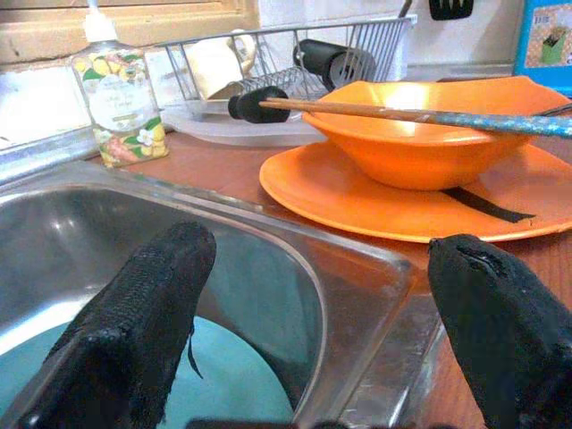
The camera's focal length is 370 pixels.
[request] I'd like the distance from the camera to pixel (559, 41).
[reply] The depth is 503 mm.
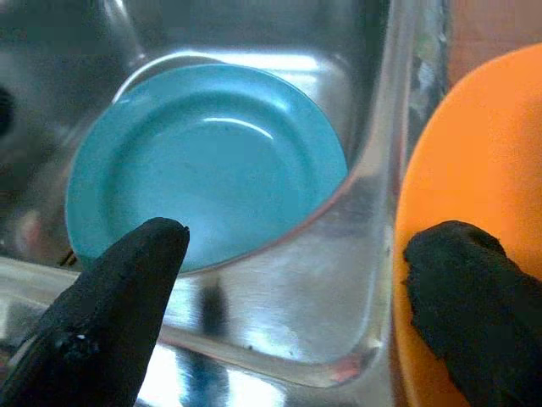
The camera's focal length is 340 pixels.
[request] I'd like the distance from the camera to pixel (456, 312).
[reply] The depth is 77 mm.
